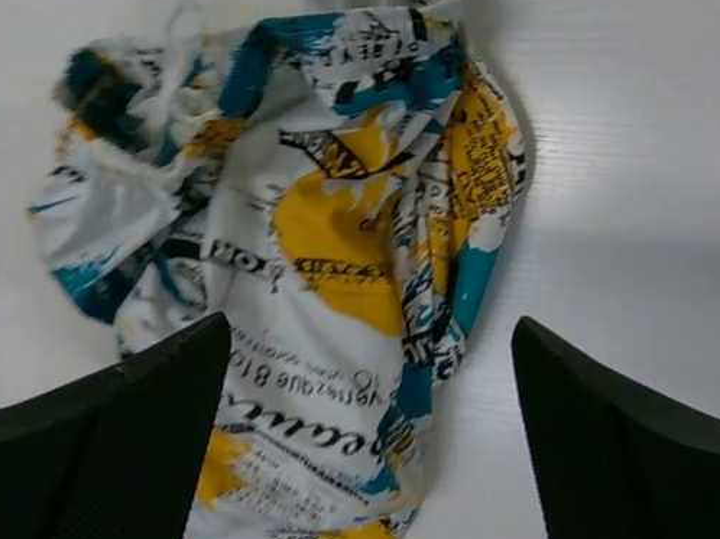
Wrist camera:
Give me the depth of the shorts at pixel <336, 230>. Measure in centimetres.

26.6 centimetres

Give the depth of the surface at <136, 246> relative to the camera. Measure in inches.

12.1 inches

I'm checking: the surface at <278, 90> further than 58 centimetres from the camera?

no

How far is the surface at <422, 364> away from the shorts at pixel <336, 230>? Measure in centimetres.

8.6 centimetres

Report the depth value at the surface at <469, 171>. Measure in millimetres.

269 millimetres

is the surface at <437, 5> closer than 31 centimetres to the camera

yes

